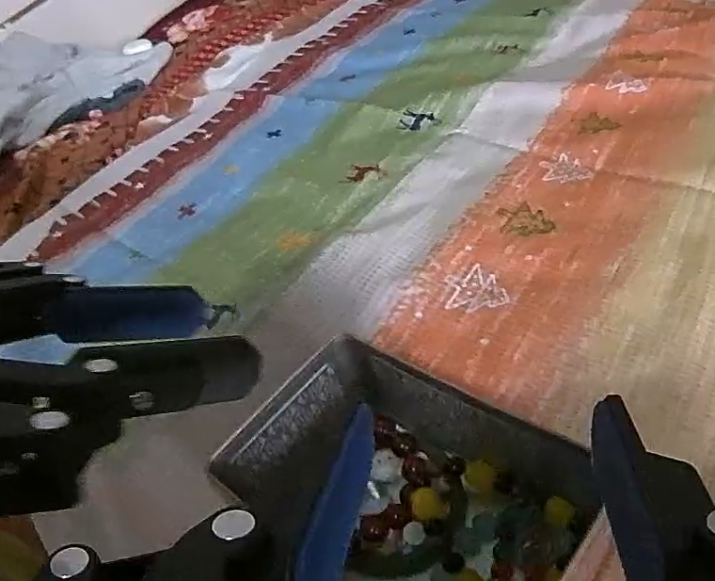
Pixel (259,572) lies at roughly 7.8 centimetres from the camera.
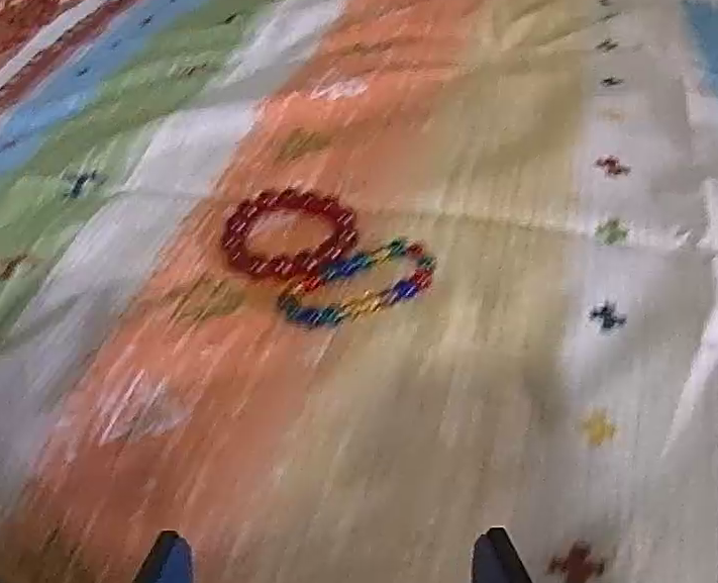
Pixel (587,545) lies at roughly 19.7 centimetres from the camera.
